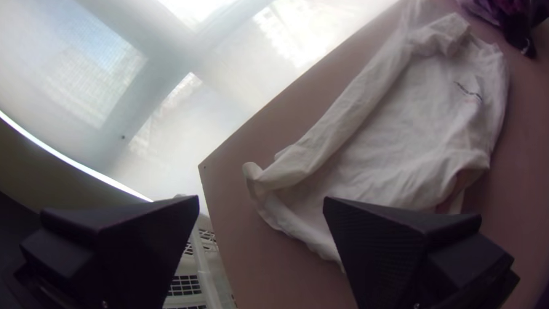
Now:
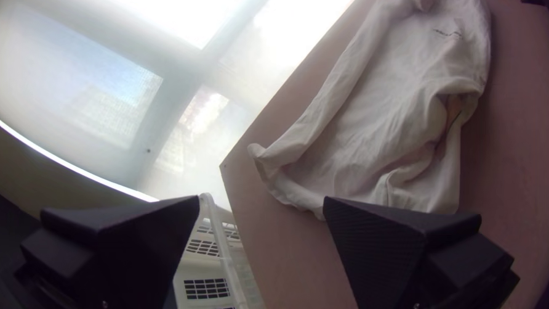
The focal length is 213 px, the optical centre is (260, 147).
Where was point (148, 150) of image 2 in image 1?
[122, 137]
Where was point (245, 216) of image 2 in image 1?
[226, 229]
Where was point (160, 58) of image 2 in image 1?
[150, 37]
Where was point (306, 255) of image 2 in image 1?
[293, 283]
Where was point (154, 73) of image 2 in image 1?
[140, 53]
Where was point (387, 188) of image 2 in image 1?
hidden
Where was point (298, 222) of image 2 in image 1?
[287, 249]
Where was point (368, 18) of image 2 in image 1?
[387, 45]
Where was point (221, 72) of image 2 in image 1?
[214, 63]
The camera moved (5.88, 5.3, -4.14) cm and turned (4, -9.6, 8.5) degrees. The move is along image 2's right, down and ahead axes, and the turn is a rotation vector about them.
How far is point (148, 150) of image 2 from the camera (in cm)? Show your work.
Same point in image 1: (122, 137)
Lens distortion: too large to triangulate
Depth by eye ≈ 67.4 cm
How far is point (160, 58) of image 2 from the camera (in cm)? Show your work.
Same point in image 1: (150, 37)
Lens distortion: too large to triangulate
Depth by eye ≈ 54.9 cm
